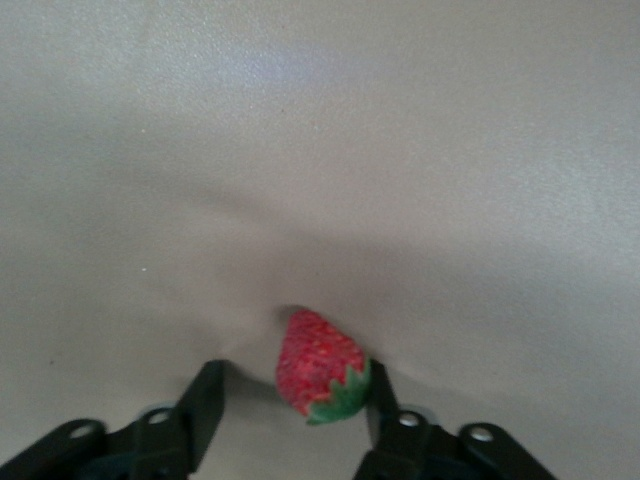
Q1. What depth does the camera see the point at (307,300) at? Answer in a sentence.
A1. The point at (307,300) has a depth from the camera of 0.15 m.

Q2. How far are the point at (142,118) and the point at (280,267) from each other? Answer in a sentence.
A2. The point at (142,118) and the point at (280,267) are 0.07 m apart.

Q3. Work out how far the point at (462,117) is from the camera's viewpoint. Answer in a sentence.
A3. The distance between the lens and the point at (462,117) is 0.13 m.

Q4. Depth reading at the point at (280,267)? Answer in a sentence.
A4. Looking through the camera, the point at (280,267) is about 0.14 m away.

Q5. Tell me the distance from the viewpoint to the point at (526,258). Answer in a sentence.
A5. In this image, the depth of the point at (526,258) is roughly 0.14 m.

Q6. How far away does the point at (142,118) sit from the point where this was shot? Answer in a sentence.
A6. Along the camera's viewing axis, the point at (142,118) is 0.14 m out.

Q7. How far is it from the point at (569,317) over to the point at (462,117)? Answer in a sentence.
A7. The 3D distance between the point at (569,317) and the point at (462,117) comes to 0.09 m.

